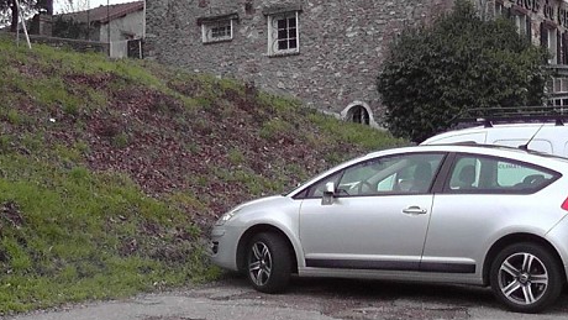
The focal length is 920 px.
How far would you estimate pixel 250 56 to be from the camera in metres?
30.7

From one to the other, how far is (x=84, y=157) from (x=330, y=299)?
18.0 feet

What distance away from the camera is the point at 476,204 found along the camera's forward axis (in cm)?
932

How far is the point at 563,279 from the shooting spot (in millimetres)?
9037

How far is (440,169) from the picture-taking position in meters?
9.71

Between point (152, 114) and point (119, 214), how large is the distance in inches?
208

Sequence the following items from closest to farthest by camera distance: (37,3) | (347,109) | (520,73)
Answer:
(520,73) < (347,109) < (37,3)

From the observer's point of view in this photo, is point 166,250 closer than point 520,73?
Yes

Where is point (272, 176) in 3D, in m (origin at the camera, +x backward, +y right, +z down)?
(-16.72, -0.22, 0.29)

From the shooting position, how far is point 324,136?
20637mm

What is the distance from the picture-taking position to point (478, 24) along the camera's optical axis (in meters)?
25.4

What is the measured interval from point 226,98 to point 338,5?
937 cm

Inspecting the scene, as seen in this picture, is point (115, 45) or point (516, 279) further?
point (115, 45)

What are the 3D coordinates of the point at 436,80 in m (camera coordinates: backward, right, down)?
(-24.81, 4.03, -2.10)

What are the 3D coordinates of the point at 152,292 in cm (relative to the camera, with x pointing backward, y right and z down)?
(-1029, -149, 150)

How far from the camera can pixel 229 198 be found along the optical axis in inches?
580

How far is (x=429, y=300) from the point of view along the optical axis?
985 centimetres

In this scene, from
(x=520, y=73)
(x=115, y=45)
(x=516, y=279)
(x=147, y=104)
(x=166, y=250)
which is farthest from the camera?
(x=115, y=45)

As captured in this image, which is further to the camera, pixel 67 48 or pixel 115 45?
pixel 115 45

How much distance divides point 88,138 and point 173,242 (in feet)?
11.3

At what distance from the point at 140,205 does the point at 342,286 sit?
3.40 metres

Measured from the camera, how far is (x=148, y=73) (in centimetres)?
2035

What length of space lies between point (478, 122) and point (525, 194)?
166 inches
